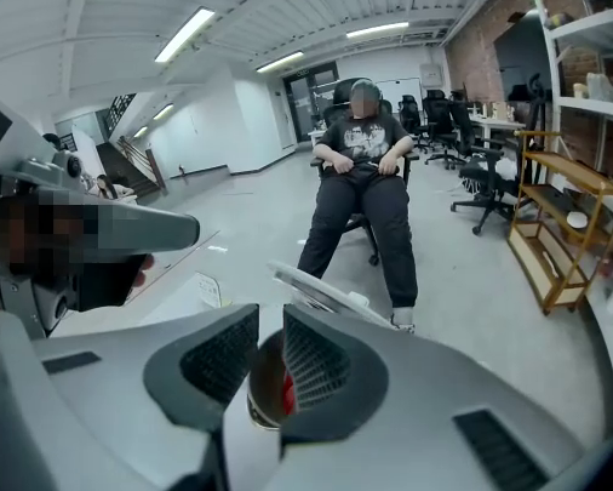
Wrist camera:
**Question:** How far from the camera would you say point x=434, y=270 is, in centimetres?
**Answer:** 107.1 centimetres.

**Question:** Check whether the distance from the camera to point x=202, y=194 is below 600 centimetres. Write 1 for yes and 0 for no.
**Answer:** 1

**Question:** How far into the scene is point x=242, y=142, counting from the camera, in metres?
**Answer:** 3.768 metres.

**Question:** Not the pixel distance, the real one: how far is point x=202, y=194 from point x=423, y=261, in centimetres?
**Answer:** 398.8 centimetres.

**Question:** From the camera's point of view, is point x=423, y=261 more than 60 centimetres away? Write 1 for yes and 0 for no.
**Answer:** 1

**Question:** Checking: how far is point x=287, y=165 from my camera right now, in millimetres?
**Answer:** 4161 millimetres.

